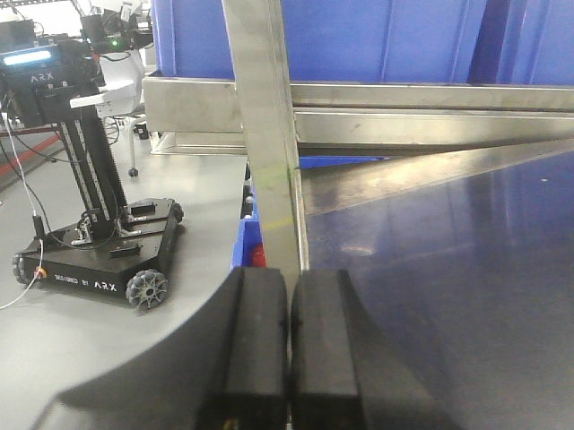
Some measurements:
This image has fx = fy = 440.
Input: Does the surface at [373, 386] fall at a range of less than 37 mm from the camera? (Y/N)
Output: N.
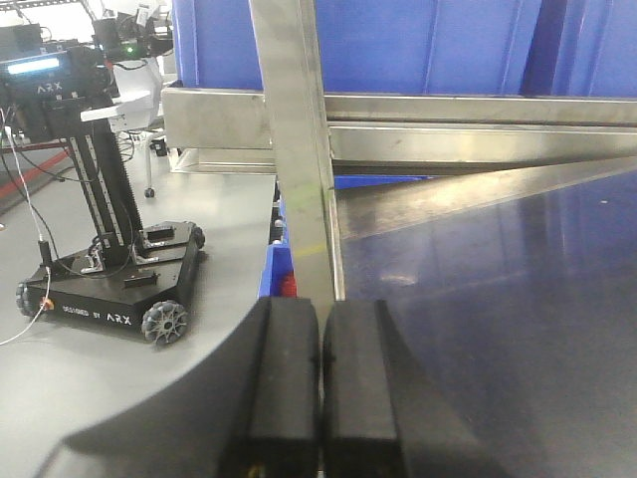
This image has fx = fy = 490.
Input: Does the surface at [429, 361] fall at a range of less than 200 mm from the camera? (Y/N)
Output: N.
